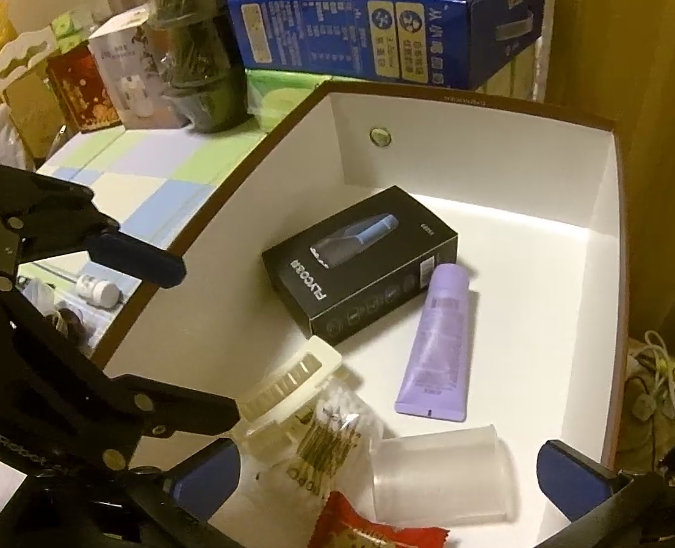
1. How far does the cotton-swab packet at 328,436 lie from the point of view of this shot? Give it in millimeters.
approximately 249 millimeters
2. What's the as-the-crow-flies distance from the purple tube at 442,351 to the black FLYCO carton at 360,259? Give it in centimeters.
approximately 8.7 centimeters
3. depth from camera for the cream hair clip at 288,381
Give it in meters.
approximately 0.292 meters
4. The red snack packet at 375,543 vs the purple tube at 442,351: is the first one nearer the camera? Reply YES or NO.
YES
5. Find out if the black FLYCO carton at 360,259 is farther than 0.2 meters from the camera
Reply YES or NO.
YES
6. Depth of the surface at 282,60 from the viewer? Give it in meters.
approximately 0.463 meters
